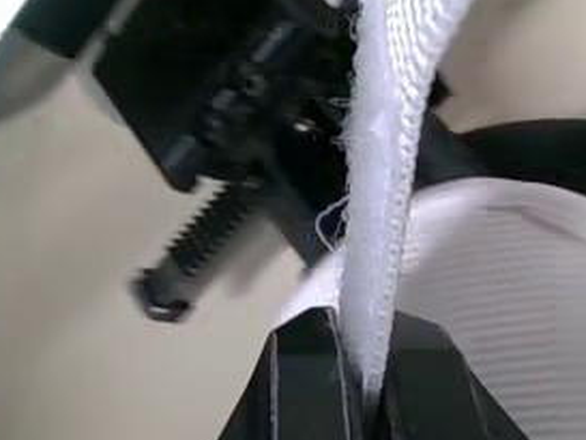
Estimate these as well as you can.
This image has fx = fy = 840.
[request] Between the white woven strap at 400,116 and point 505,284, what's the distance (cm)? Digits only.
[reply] 6.5
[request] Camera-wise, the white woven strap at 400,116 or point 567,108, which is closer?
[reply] white woven strap at 400,116
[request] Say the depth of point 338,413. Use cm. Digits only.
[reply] 7.0
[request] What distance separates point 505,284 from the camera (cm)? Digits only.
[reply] 12.9
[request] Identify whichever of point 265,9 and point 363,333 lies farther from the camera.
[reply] point 265,9
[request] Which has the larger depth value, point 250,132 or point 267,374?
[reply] point 250,132
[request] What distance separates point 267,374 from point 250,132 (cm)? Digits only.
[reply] 6.5
